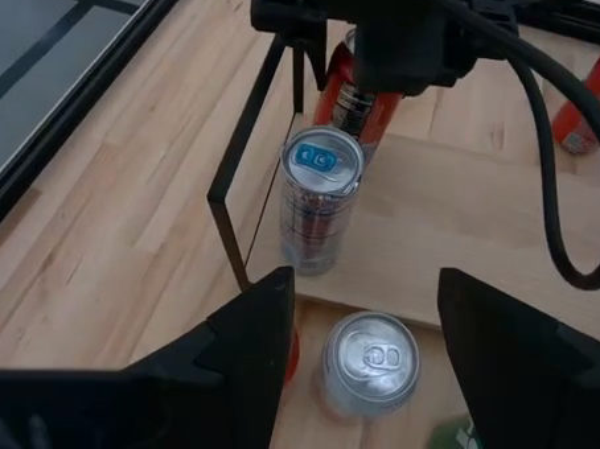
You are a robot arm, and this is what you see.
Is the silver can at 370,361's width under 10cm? Yes
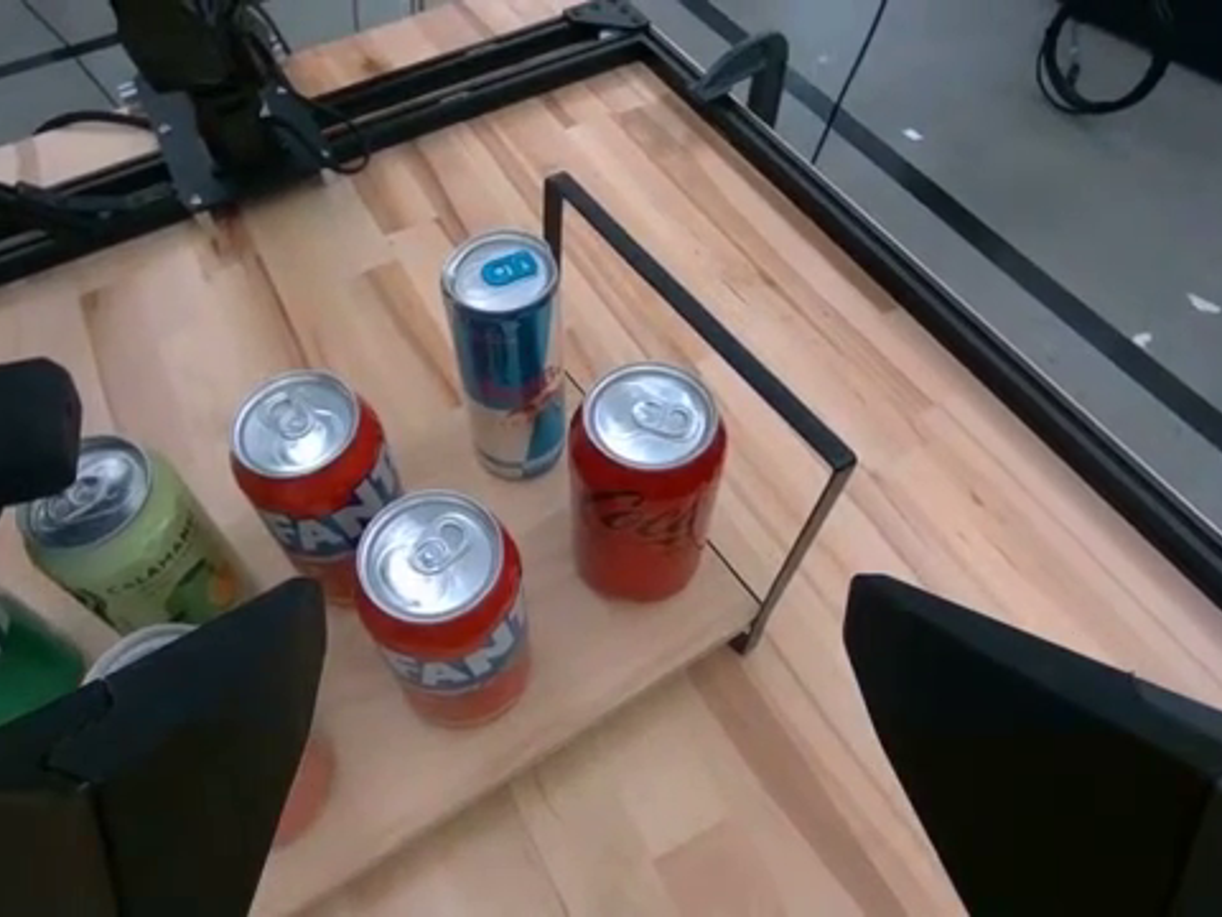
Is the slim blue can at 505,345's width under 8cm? Yes
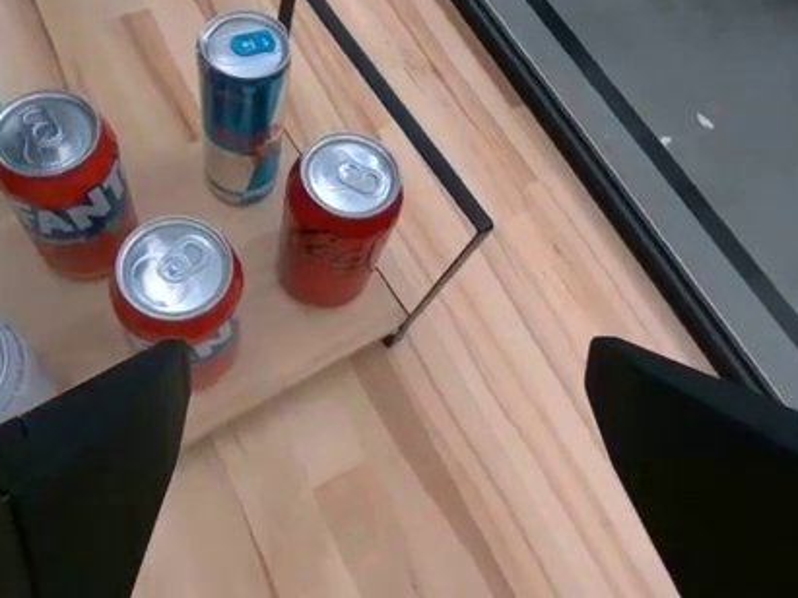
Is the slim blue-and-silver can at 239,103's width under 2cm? No
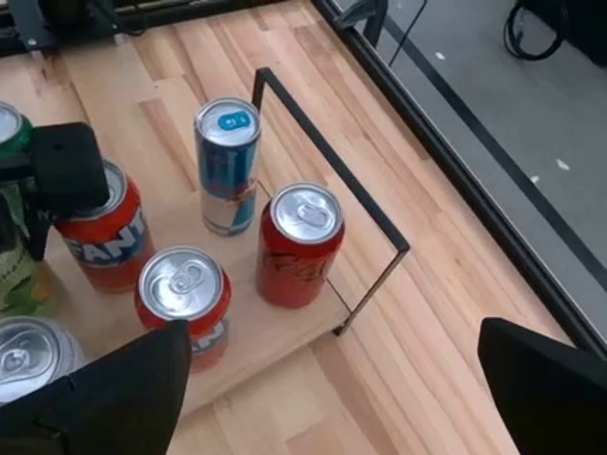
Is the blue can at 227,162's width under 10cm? Yes
